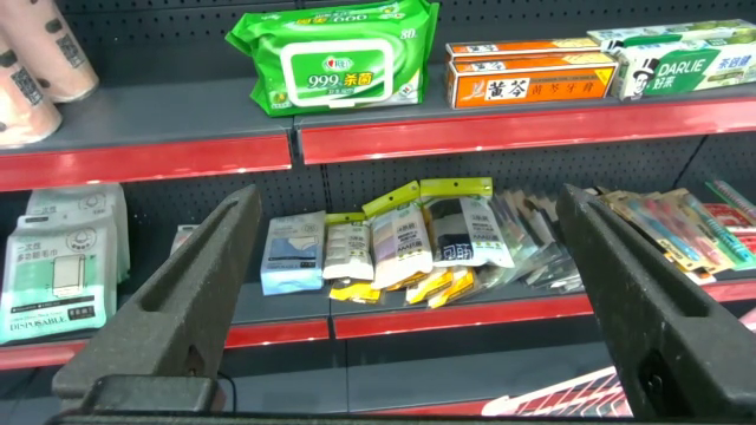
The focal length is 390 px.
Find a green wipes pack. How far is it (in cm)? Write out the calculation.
Location: (336, 57)
Endpoints: (254, 65), (428, 50)
Span in the image = √((428 − 254)² + (65 − 50)²) = 175 px
Physical span ≈ 18.8 cm
Distance from the camera = focal length × physical span ÷ span in the image = 390 × 18.8 ÷ 175 = 41.9 cm
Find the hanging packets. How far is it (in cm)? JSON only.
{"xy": [402, 242], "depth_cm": 77.5}
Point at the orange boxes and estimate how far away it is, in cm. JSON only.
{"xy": [532, 80], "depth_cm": 44.4}
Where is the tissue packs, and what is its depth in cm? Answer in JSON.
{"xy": [36, 71], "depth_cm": 47.5}
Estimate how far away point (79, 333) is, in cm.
71.7
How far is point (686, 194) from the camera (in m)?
0.984
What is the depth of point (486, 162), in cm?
87.8
